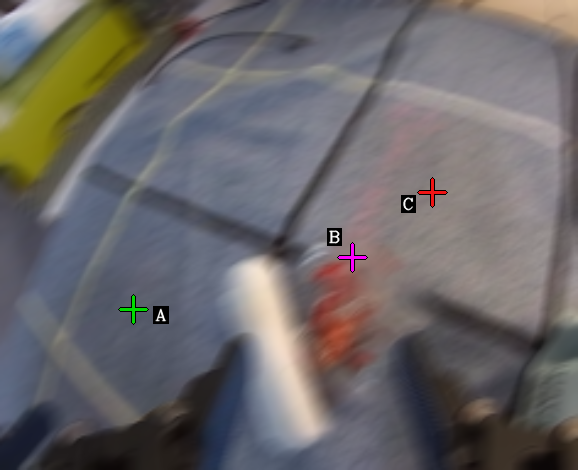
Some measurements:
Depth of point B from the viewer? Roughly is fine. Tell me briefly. From the lens, point B is about 0.19 m away.
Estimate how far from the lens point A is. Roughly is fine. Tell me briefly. Point A sits 0.23 m from the camera.
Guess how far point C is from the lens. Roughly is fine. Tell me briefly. Along the camera's viewing axis, point C is 0.20 m out.
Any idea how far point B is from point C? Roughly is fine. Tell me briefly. The actual distance between point B and point C is close to 0.07 m.
